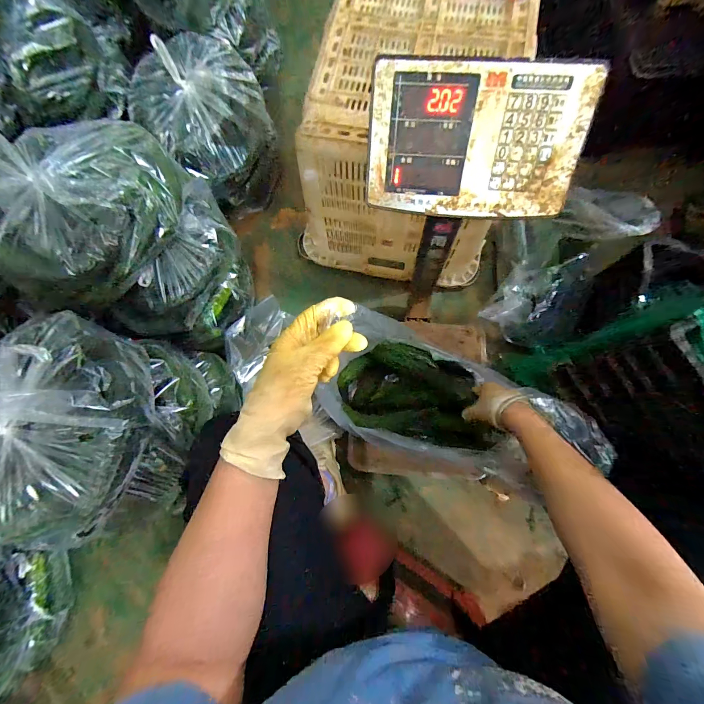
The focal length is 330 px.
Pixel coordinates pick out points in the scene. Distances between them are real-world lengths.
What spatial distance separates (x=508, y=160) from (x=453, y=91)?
0.098 meters

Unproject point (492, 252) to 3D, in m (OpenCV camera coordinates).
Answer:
(0.367, -0.261, 0.851)

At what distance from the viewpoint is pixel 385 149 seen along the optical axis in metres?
0.391

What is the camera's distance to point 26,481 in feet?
1.383

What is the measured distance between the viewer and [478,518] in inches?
29.46

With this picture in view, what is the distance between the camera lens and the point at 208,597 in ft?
0.858

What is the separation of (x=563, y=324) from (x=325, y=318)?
65.3 centimetres

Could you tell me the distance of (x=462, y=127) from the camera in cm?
37.4

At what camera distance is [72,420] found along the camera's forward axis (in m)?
0.426

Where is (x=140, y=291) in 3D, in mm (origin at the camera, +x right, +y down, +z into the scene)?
(-404, -116, 622)

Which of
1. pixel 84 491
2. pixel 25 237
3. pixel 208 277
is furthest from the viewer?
pixel 208 277

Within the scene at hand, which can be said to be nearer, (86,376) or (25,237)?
(86,376)

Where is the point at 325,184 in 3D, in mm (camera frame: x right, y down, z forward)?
(-51, -331, 641)

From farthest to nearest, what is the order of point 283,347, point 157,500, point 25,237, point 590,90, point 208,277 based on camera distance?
point 208,277 > point 157,500 > point 25,237 > point 590,90 > point 283,347

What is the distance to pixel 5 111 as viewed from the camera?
2.005 ft

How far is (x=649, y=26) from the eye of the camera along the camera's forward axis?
815 millimetres

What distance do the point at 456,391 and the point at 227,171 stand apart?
0.716 metres

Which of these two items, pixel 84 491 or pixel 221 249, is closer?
pixel 84 491

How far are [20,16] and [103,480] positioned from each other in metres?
0.844

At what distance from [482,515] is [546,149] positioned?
0.719 meters

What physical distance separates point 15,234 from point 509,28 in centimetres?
89.7

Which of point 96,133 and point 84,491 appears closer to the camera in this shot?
point 84,491

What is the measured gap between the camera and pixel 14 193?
480 millimetres
